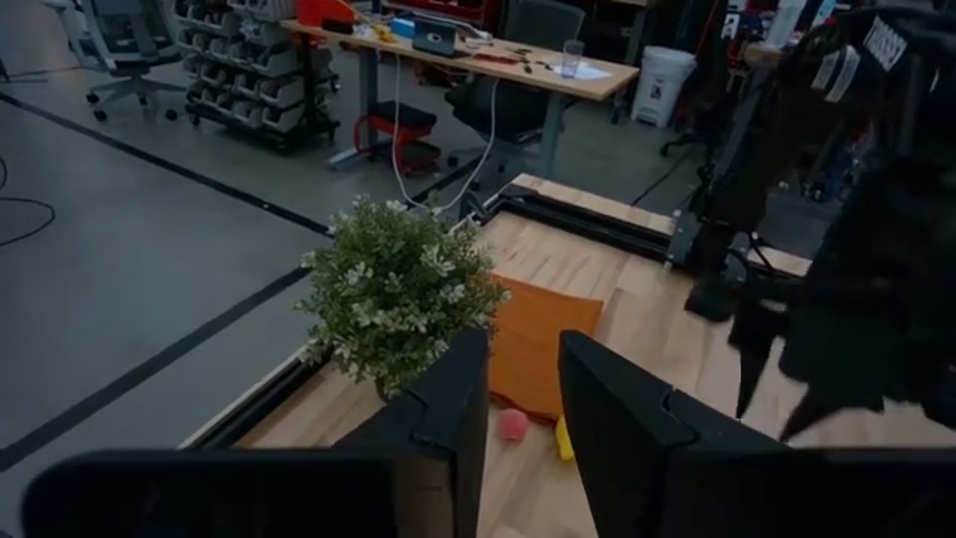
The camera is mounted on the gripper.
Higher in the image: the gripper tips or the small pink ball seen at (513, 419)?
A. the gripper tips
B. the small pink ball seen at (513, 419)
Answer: A
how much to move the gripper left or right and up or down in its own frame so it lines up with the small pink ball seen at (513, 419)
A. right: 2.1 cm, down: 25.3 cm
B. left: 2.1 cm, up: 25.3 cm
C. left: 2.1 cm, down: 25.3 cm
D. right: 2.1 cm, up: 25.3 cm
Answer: A
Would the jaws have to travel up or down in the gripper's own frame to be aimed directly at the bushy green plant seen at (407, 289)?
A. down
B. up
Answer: A
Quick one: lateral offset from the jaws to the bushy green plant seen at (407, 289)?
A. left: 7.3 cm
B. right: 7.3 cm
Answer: A
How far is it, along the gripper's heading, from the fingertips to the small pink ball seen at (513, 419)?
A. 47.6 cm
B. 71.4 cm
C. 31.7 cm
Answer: C
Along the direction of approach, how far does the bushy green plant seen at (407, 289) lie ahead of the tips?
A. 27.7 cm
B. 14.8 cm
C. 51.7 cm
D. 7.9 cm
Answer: A
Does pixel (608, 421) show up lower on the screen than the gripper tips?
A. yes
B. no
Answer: A
